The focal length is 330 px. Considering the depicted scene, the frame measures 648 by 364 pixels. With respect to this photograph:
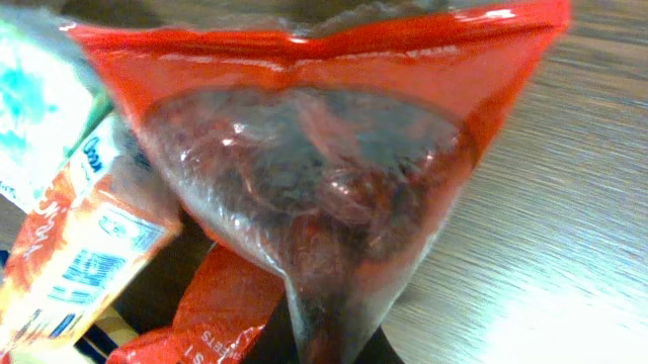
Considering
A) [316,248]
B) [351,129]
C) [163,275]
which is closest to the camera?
[316,248]

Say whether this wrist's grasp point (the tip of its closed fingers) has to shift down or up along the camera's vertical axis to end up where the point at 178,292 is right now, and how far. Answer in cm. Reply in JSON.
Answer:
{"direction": "down", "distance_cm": 2.0}

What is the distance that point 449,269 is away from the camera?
11.5 cm

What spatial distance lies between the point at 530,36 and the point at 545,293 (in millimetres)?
80

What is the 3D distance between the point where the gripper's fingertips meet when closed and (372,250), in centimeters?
2.2

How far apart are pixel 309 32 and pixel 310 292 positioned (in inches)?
3.21

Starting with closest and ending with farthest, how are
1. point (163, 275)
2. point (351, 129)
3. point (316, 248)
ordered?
point (316, 248) → point (351, 129) → point (163, 275)

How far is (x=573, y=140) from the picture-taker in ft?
0.307

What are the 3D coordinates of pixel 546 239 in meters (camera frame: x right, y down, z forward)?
(0.071, 0.018, 0.102)

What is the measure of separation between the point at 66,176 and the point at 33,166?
0.029 meters

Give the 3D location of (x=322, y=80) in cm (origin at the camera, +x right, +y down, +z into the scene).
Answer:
(0.0, -3.3, 10.7)

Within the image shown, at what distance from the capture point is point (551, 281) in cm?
10.5

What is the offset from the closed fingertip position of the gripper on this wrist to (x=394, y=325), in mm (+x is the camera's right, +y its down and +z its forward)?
(29, 22, 33)

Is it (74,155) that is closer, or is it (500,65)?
(500,65)

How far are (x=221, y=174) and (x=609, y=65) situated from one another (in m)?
0.110

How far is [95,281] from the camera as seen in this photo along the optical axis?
0.109 m

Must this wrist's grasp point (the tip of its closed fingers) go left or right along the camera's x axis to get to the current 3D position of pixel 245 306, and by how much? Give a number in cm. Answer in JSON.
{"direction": "left", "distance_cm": 2.3}

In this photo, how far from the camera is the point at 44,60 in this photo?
115mm

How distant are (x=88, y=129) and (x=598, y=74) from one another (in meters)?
0.163

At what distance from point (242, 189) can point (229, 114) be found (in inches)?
1.08

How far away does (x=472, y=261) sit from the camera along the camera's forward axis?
0.366 ft

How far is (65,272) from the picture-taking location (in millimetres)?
106

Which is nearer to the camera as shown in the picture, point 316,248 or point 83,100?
point 316,248

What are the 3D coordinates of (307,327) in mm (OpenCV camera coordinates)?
(-3, 31, 69)

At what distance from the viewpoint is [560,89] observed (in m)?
0.092

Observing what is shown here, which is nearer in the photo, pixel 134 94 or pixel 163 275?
pixel 134 94

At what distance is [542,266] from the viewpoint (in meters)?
0.105
